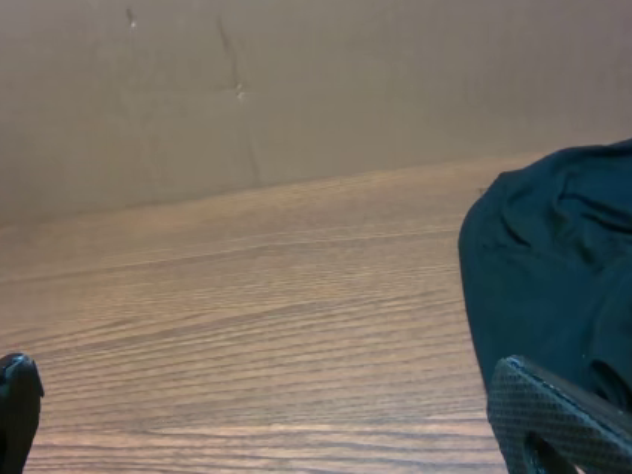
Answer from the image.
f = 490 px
Input: Can you tell me the distance from the gripper's fingers to the black cloth @ column 604, row 230? [millimetres] Leave out the unit.
Output: 416
